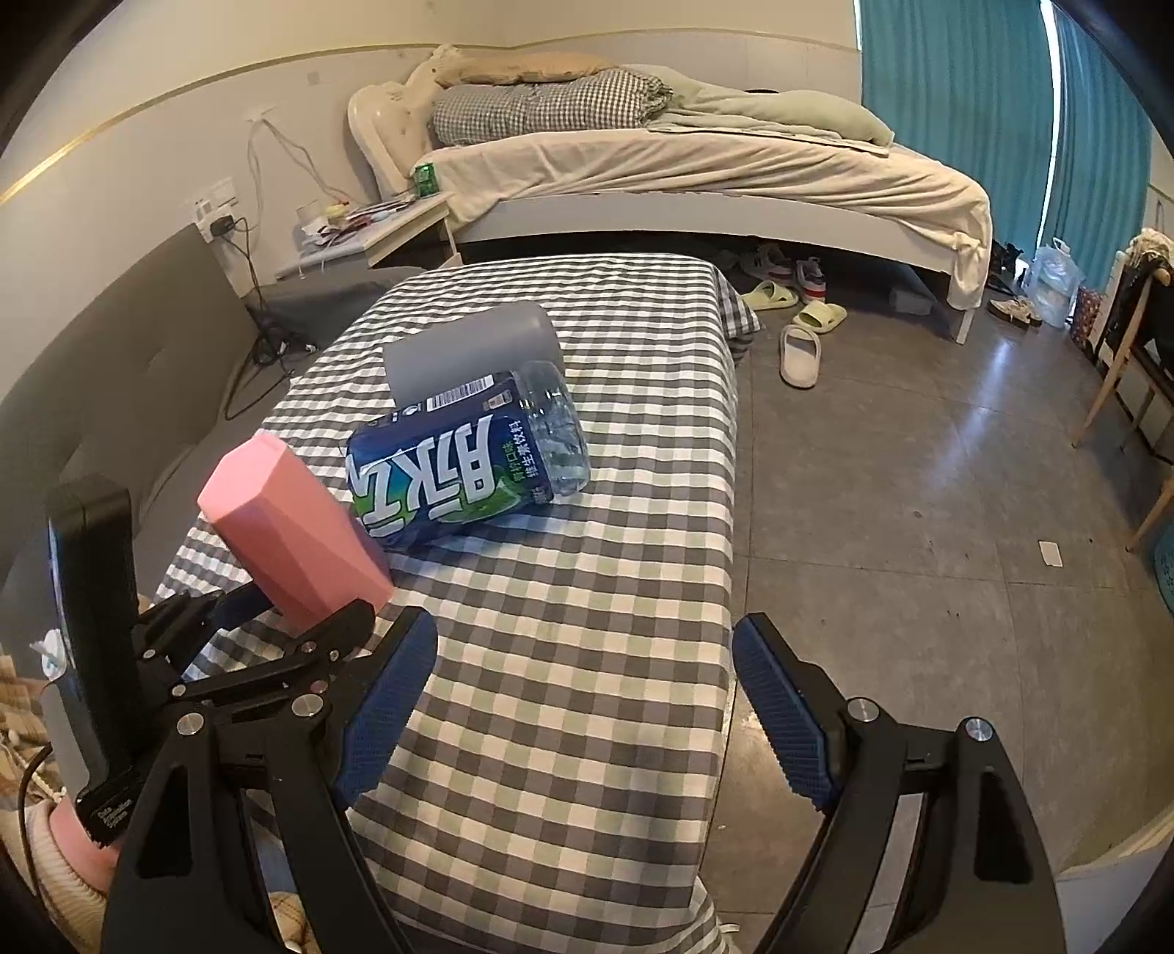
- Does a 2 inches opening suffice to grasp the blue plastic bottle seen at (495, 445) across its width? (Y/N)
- N
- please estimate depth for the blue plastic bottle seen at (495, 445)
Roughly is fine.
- 19 centimetres
